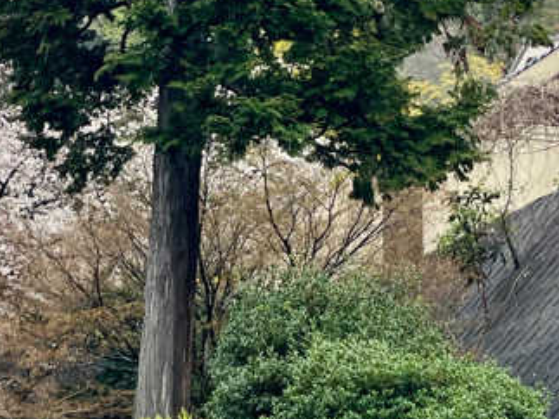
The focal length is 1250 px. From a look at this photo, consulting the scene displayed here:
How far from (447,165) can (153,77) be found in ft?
9.49

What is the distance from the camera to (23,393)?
16.4 meters

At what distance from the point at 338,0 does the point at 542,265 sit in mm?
5599

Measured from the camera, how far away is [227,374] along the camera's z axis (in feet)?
28.5

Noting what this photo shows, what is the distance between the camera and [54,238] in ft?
53.4

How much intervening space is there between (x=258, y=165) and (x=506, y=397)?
980 centimetres

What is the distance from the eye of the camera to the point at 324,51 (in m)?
11.3

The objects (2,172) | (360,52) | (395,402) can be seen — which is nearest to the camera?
(395,402)

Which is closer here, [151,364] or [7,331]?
[151,364]

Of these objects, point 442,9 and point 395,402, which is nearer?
point 395,402

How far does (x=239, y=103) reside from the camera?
35.5ft

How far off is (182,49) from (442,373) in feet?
16.6

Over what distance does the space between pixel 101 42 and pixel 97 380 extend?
6.25m

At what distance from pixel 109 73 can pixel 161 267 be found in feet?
6.71

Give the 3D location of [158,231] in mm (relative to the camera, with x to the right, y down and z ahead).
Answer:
(-1184, 210, 12182)

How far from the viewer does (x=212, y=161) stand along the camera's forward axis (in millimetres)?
15337

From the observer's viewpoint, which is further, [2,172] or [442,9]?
[2,172]

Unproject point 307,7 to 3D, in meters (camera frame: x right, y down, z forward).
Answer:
(0.24, -1.76, 10.91)

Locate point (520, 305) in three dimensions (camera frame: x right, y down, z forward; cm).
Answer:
(282, 112, 1506)

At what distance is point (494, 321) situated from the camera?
50.4ft

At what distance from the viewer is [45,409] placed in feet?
51.7

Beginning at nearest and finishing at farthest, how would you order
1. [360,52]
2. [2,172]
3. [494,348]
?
[360,52], [494,348], [2,172]

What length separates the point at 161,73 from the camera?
1143 cm
